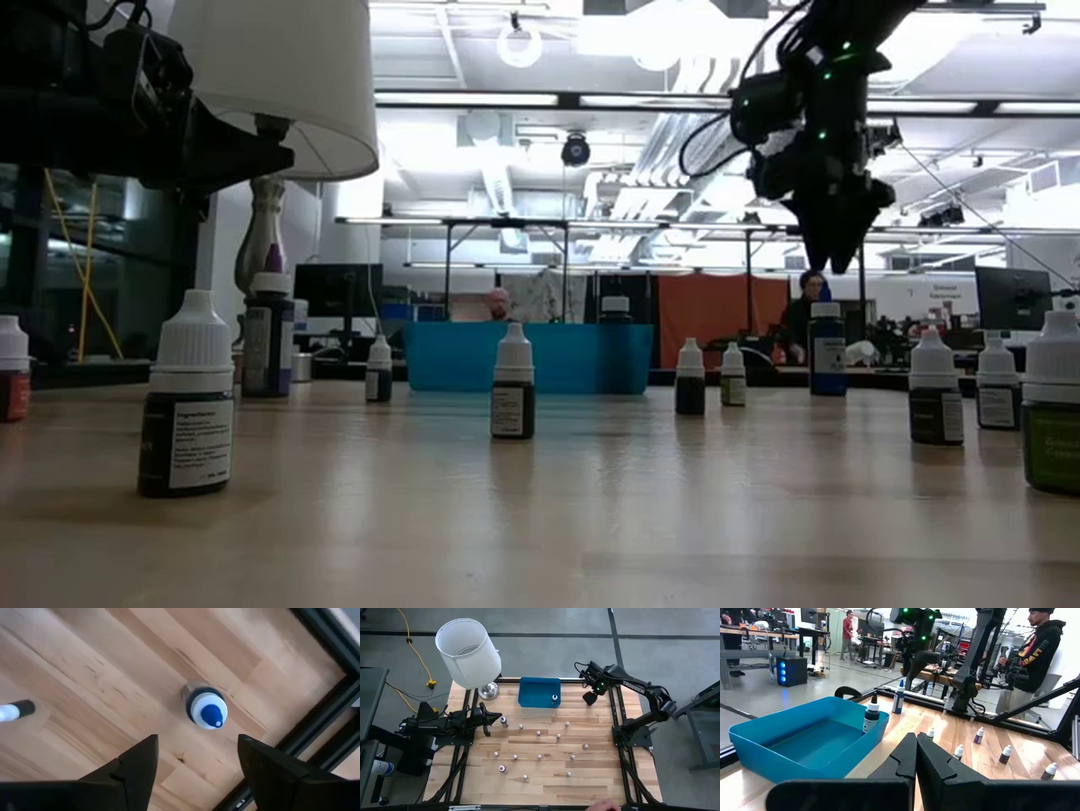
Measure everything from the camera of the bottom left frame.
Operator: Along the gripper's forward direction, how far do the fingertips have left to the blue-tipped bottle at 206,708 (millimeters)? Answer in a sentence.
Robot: The approach depth from the fingertips to the blue-tipped bottle at 206,708 is about 30 mm.
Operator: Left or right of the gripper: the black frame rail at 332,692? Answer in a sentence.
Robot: The side of the gripper that the black frame rail at 332,692 is on is the right.
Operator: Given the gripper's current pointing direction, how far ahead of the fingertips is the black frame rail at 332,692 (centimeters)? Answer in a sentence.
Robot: The approach depth from the fingertips to the black frame rail at 332,692 is about 12.8 cm.
